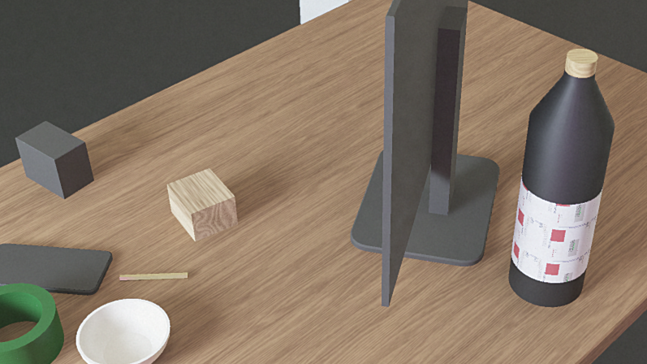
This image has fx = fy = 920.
Can you tell how far the box at [55, 159] is from the camera? (in meters) Roughly is fine. Reply in plain English.
I'd estimate 1.22 m.
Say the depth of point [506, 214]. (in meters) Roughly is fine. Reply in plain English.
The depth is 1.20 m.
please estimate depth for the bowl at [123, 335]
(in meters) Roughly is fine. Reply in plain English.
Close to 1.05 m.
At what distance from the camera does the block at [202, 204] appear? (in meters) Roughly is fine. Reply in plain English.
Approximately 1.17 m.
Could you work out the distance between point [160, 253] and the bowl at [123, 335]? (in meters) Roughly is fine. Reply in plain English.
My estimate is 0.14 m.
What depth would a depth sensor at the camera report for point [160, 253]? (in meters) Roughly is fine. Reply in plain English.
The depth is 1.16 m.
I'm trying to tell which is farther from the camera, point [546, 270] or point [87, 164]. Reply in plain English.
Point [87, 164] is further.
